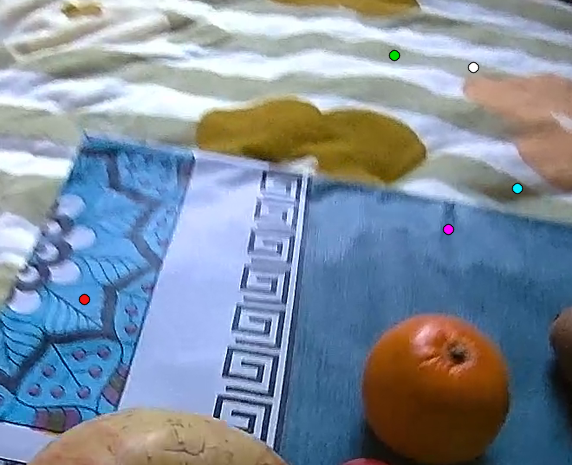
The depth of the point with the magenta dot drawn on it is 34.8 centimeters.
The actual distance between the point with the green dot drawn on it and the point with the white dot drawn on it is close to 12.0 centimeters.
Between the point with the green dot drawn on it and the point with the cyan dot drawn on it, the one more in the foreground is the point with the cyan dot drawn on it.
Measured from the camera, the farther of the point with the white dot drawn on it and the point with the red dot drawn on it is the point with the white dot drawn on it.
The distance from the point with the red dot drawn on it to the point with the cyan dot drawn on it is 58.0 centimeters.
